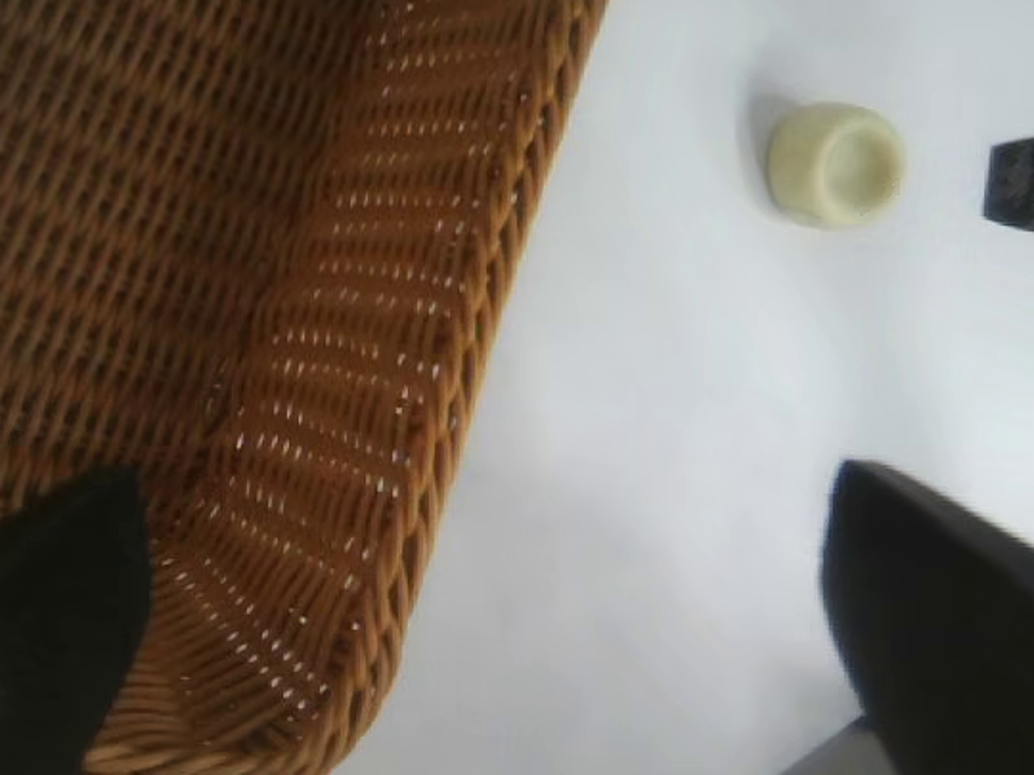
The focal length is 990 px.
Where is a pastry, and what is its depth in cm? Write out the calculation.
Location: (835, 163)
Opposite edges: (764, 165), (902, 165)
Size in pixels = 902 − 764 = 138 px
Actual size ≈ 6.5 cm
Distance from the camera = focal length × actual size ÷ size in pixels = 990 × 6.5 ÷ 138 = 46.6 cm
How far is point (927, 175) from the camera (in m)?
0.53
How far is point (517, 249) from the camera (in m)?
0.26
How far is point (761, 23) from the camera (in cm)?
44.7
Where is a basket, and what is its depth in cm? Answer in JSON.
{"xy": [487, 278], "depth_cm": 25.2}
